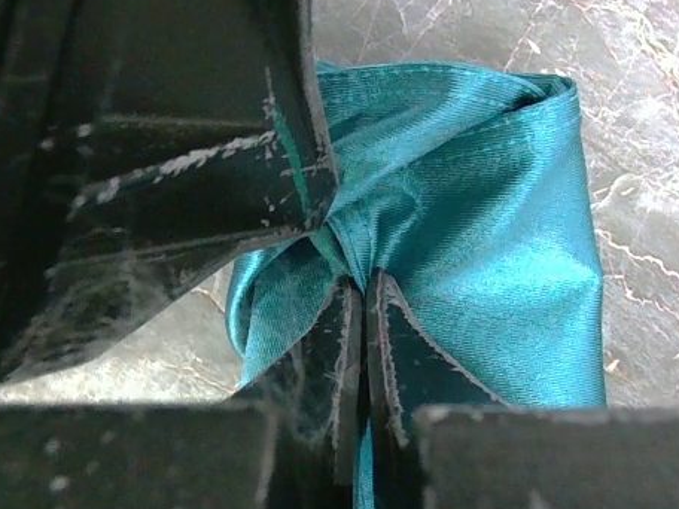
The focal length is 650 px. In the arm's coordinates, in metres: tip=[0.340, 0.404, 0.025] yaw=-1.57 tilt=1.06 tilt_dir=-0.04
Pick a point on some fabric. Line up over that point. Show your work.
Fabric: at (462, 213)
Going straight down, the gripper lands at: (363, 291)
Gap right in the picture ≈ 0.021 m
Gap up in the picture ≈ 0.017 m
Picture right, in the arm's axes = (cos(yaw), sin(yaw)) = (cos(-1.57), sin(-1.57)) = (0.001, -1.000)
Picture up, in the arm's axes = (-sin(yaw), cos(yaw)) = (1.000, 0.001)
Move = gap right * picture right + gap up * picture up = 0.021 * (0.001, -1.000) + 0.017 * (1.000, 0.001) = (0.017, -0.021) m
New position = tip + move = (0.340, 0.404) + (0.017, -0.021) = (0.357, 0.383) m
Distance to move = sqrt(0.017^2 + (-0.021)^2) = 0.027 m
Lined up before the move (within 0.02 m)? 0.027 >= 0.02, so no
